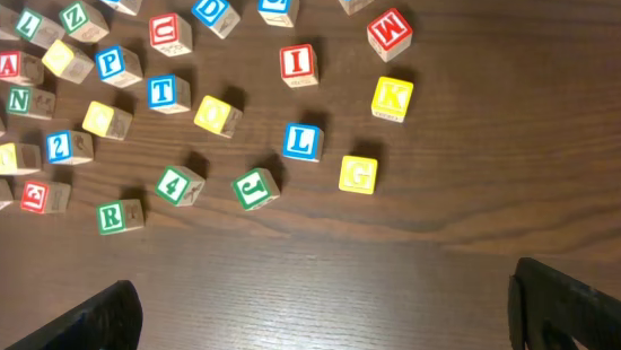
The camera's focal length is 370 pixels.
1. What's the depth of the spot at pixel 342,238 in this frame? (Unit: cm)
34.8 centimetres
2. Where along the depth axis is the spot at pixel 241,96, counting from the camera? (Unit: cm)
37.4 centimetres
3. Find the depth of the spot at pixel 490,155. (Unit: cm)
32.5 centimetres
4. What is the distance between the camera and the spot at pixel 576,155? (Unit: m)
0.311 metres
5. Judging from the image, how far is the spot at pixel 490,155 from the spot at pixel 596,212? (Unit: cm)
9.7 centimetres
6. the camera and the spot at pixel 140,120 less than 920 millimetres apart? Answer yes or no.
Yes
